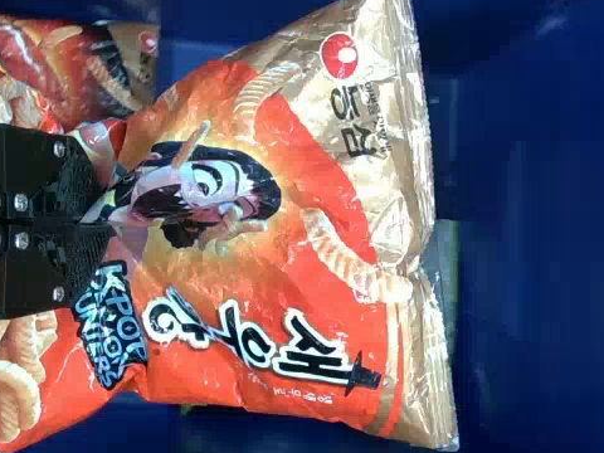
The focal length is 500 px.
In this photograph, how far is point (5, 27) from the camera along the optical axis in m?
0.215

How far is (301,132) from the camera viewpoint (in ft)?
0.458

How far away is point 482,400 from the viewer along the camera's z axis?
0.271m

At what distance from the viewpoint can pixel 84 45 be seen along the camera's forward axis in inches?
8.95

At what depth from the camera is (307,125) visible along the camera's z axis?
0.458ft

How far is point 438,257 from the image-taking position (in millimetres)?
288

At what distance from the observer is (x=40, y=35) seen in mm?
220

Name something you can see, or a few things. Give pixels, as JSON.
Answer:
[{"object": "snack bag", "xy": [244, 261]}]

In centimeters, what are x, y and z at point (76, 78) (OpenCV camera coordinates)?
(-10.6, -7.0, 22.5)

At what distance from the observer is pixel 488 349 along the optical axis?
26.7cm

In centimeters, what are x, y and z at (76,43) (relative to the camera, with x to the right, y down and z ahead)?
(-10.6, -8.7, 22.6)
